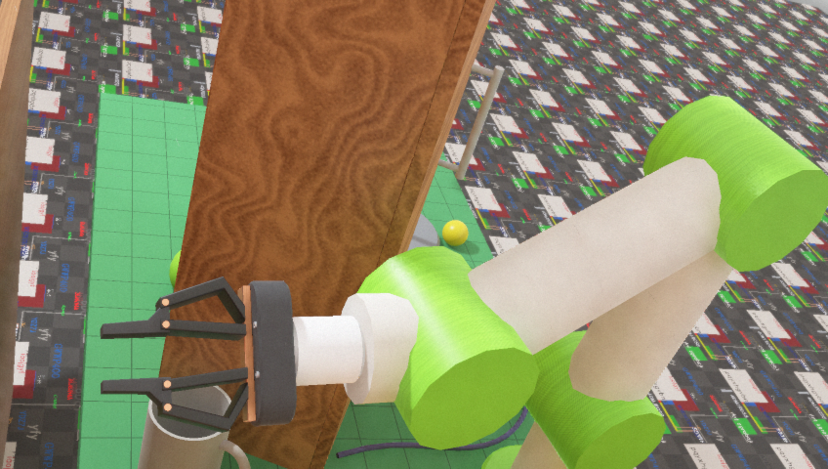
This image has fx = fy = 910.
Q1. Which one's nearer, the point at (156, 440) or the ball seen at (455, 233)? Use a full sentence.
A1. In this photo, of the point at (156, 440) and the ball seen at (455, 233), the one closer to the camera is the point at (156, 440).

Q2. Estimate how far from the lens the point at (454, 154) is. Use a full sentence.
A2. The range from the camera to the point at (454, 154) is 3.17 m.

Q3. The point at (270, 430) — depth? Use a full sentence.
A3. In camera coordinates, the point at (270, 430) has a depth of 0.94 m.

Q4. Tell me how far into the scene the point at (436, 203) sits, measured from the camera. Use a full sentence.
A4. The distance from the camera to the point at (436, 203) is 1.49 m.

Q5. What is the Euclidean distance between the ball seen at (455, 233) and the point at (454, 154)? Use a full sentence.
A5. The distance of the ball seen at (455, 233) from the point at (454, 154) is about 1.82 m.

Q6. Which has the larger depth value, the point at (757, 47) or the point at (633, 273)? Use a full sentence.
A6. Between the point at (757, 47) and the point at (633, 273), the greater distance from the camera belongs to the point at (757, 47).

Q7. What is the depth value of the point at (541, 52)? Use a full sentence.
A7. The distance from the camera to the point at (541, 52) is 4.23 m.

